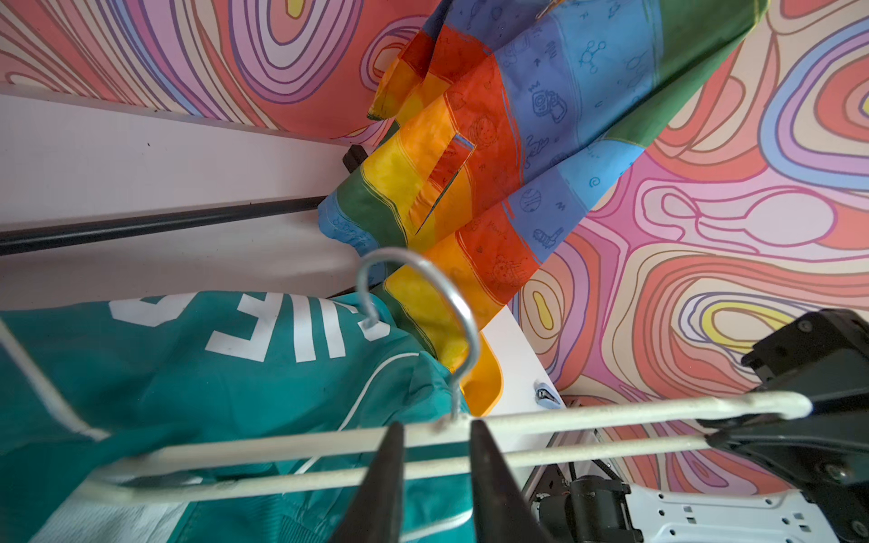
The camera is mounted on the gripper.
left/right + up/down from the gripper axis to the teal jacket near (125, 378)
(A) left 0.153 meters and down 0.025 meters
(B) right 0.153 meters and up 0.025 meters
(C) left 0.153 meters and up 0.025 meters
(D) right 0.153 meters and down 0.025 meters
(A) left 0.153 meters and down 0.025 meters
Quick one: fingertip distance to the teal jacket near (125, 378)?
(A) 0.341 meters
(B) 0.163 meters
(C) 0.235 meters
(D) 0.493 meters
(B) 0.163 meters
